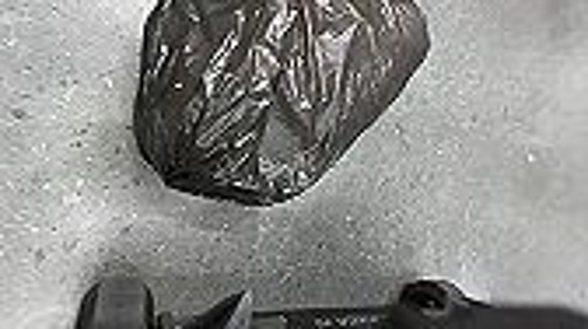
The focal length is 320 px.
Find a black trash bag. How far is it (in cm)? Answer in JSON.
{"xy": [274, 75], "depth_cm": 31.2}
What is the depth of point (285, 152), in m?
0.353
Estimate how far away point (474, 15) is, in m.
0.759
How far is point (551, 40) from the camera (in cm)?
90.8
